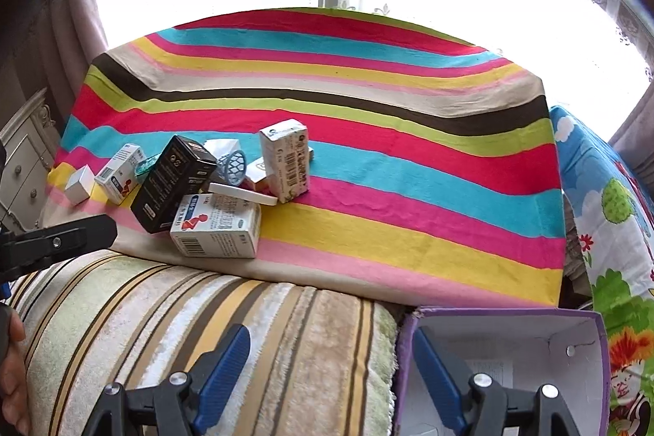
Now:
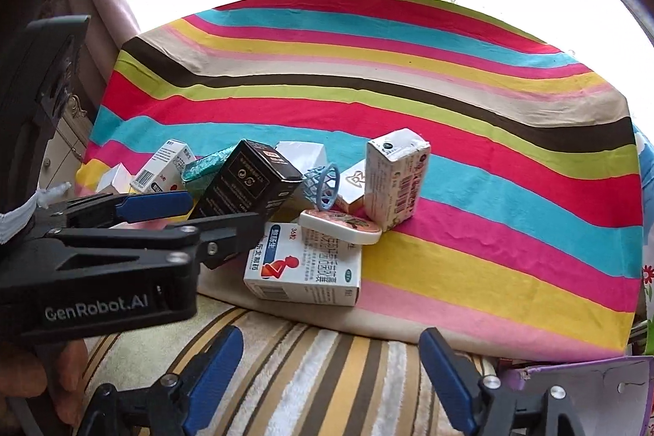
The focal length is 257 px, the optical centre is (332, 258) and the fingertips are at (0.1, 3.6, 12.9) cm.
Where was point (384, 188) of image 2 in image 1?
[274, 164]
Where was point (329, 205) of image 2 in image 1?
[237, 182]
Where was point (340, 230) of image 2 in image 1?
[236, 191]
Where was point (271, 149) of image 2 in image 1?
[195, 143]
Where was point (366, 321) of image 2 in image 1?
[262, 268]
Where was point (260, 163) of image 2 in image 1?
[184, 150]
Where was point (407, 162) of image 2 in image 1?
[287, 141]
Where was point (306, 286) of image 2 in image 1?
[212, 235]
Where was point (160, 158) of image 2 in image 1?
[119, 157]
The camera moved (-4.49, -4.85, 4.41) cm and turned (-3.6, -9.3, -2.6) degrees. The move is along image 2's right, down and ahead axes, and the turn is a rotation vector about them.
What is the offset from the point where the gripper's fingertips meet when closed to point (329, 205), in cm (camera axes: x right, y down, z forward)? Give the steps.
Match in image 1: (237, 182)
Lens distortion: too large to triangulate
Estimated depth: about 17.5 cm
Right of the camera = (x - centre x) * depth / focal length = (329 - 332) * 17.5 / 257 = -0.2 cm
Down from the camera = (y - centre y) * depth / focal length = (205 - 258) * 17.5 / 257 = -3.6 cm
From the fingertips = (right, down, depth) - fingertips = (-0.2, -3.6, 17.5) - (0.1, 3.6, 12.9) = (-0.3, -7.2, 4.6) cm
Between the fingers? no
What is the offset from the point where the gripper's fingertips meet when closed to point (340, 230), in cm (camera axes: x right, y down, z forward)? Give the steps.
Match in image 1: (236, 191)
Lens distortion: too large to triangulate
Estimated depth: about 13.5 cm
Right of the camera = (x - centre x) * depth / focal length = (340 - 332) * 13.5 / 257 = 0.4 cm
Down from the camera = (y - centre y) * depth / focal length = (230 - 258) * 13.5 / 257 = -1.5 cm
From the fingertips = (right, down, depth) - fingertips = (0.4, -1.5, 13.5) - (0.1, 3.6, 12.9) = (0.3, -5.1, 0.6) cm
Between the fingers? no
